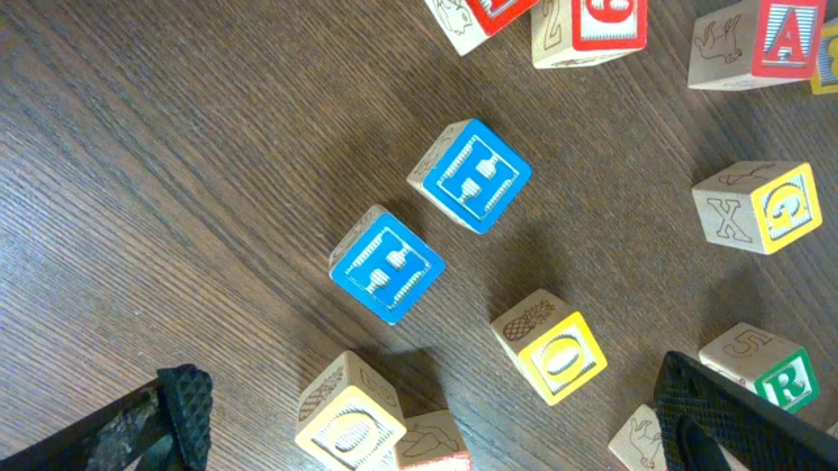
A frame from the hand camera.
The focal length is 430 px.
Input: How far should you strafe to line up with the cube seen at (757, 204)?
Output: Just about 141 millimetres to the right.
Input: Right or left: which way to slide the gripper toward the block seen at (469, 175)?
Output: Right for the block seen at (469, 175).
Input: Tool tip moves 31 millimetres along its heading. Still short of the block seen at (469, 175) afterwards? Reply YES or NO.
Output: YES
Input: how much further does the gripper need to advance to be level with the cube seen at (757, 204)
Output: Approx. 92 millimetres.
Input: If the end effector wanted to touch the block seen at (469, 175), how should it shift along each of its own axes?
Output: Go 18 millimetres to the right, 26 millimetres up and 72 millimetres forward.
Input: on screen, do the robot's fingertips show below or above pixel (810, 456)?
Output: In the image, the robot's fingertips are above pixel (810, 456).
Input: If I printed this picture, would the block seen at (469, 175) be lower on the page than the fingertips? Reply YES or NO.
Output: NO.
